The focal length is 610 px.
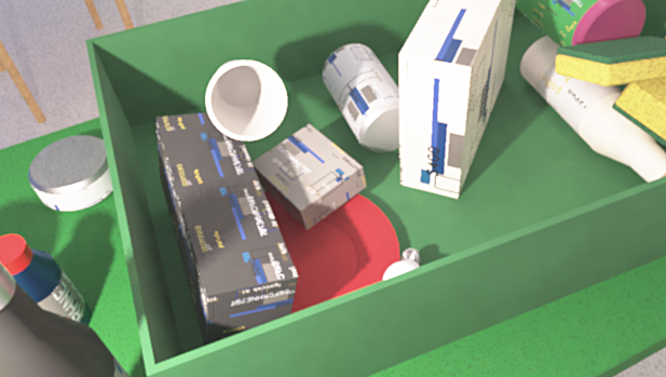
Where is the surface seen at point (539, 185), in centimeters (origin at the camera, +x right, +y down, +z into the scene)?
(21.0, -0.3, 61.4)

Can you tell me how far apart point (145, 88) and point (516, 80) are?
43.0 centimetres

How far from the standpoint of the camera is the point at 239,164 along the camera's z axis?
543 mm

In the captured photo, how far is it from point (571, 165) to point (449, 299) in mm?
260

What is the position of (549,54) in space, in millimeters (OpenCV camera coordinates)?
(238, -147, 667)

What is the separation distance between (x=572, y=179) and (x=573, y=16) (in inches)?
6.37

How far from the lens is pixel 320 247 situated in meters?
0.58

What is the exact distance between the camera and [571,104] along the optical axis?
63.2 cm

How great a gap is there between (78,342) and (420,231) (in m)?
0.33

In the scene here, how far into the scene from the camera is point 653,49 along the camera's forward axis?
53.9cm

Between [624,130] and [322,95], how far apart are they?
33.9cm

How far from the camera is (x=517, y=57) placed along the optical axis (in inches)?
29.91

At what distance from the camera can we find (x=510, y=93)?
715 millimetres

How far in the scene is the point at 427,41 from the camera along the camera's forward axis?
522 millimetres

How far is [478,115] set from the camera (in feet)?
1.99

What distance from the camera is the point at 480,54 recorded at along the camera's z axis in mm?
527

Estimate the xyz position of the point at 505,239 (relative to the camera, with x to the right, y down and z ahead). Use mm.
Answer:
(123, 36, 428)
